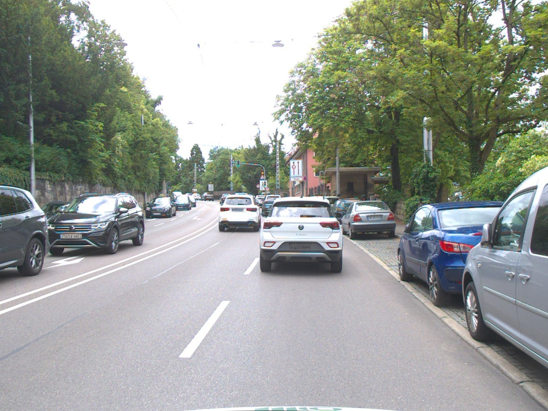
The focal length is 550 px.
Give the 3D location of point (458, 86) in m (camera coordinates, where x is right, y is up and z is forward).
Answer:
(6.31, 3.89, 18.98)

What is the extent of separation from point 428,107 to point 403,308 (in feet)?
41.8

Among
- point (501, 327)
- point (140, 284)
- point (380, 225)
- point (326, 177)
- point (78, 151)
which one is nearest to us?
point (501, 327)

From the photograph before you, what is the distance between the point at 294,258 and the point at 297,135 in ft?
71.2

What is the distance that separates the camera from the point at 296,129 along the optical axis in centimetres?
3203

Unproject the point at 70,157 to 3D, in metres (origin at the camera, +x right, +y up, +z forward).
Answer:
(-11.10, 2.51, 30.06)

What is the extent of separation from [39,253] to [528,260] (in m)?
9.63

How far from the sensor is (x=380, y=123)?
32.1 metres

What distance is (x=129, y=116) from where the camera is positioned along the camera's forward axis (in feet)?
154

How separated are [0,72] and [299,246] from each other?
17.6m

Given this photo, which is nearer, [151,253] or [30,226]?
[30,226]

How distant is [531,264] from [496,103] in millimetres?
16357

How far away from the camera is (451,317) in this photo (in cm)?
724

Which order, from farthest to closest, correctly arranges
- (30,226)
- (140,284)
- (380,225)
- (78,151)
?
1. (78,151)
2. (380,225)
3. (30,226)
4. (140,284)

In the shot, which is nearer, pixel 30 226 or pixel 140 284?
pixel 140 284

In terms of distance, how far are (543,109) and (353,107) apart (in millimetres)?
16287

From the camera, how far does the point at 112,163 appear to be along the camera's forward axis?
37.6m

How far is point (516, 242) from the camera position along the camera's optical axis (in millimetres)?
4825

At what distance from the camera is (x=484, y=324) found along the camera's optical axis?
597 cm

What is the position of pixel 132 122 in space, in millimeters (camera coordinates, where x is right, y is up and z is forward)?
(-11876, 6642, 46100)

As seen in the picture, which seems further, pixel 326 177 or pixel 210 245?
pixel 326 177

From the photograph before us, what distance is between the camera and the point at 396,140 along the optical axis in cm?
3538

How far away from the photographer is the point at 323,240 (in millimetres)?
10780
